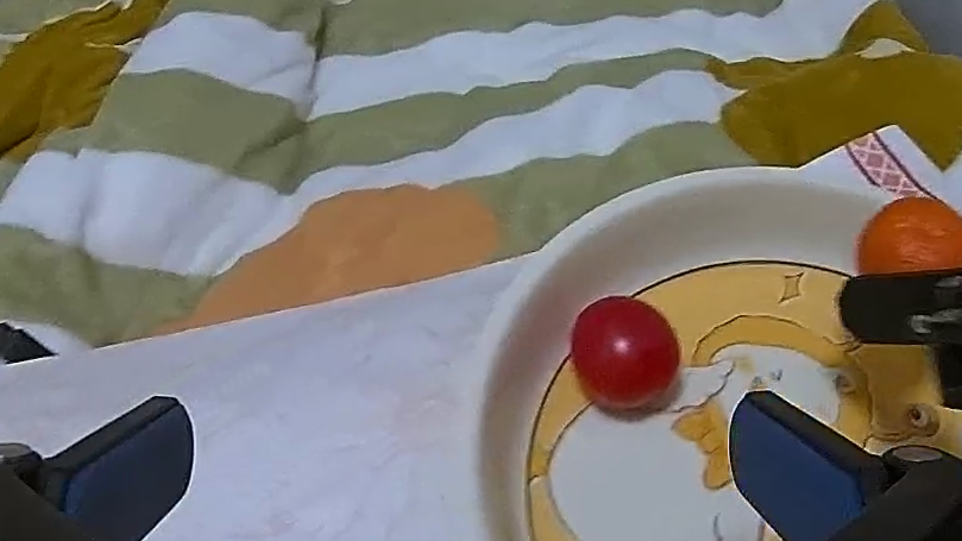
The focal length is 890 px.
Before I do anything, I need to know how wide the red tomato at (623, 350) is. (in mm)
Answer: Around 30 millimeters.
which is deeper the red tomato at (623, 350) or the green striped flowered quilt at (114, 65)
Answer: The green striped flowered quilt.
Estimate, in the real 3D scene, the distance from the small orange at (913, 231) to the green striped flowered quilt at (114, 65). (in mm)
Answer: Around 550 millimeters.
